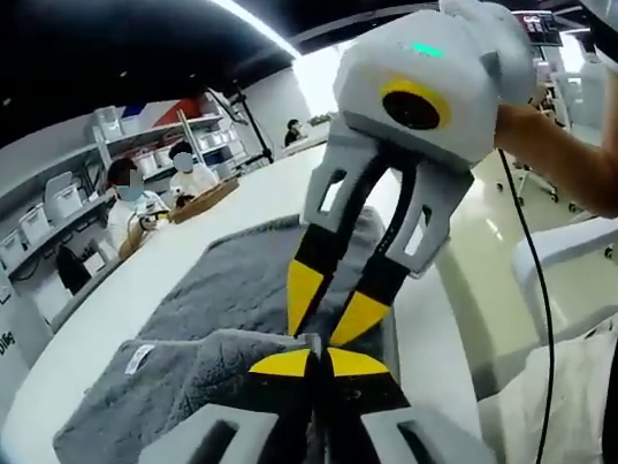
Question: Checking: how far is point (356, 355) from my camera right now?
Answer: approximately 10.1 cm

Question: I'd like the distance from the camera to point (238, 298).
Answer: approximately 26.3 cm

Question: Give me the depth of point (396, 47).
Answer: approximately 6.3 cm

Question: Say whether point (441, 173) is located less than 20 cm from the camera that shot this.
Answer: yes

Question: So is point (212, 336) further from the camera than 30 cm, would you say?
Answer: no

